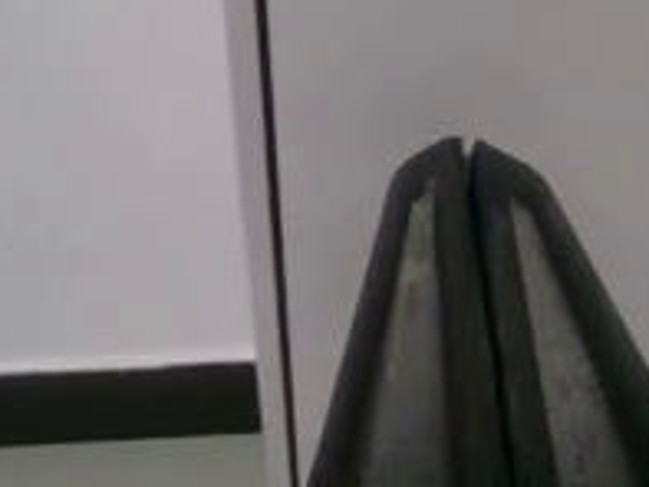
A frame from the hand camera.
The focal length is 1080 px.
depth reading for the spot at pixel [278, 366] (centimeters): 37.6
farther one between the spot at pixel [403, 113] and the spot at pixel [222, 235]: spot at pixel [222, 235]
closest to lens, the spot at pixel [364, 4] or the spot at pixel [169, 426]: spot at pixel [364, 4]
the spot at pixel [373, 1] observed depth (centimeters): 29.4
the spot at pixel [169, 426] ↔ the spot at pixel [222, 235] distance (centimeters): 16.6
